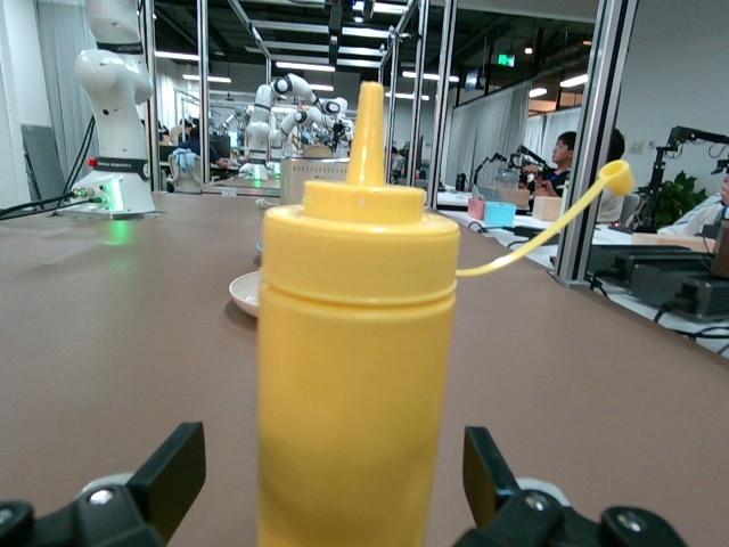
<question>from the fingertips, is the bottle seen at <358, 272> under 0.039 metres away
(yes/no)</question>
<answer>No</answer>
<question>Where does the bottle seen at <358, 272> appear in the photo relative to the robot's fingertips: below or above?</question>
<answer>Above</answer>
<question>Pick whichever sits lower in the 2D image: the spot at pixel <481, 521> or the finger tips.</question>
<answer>The spot at pixel <481, 521></answer>
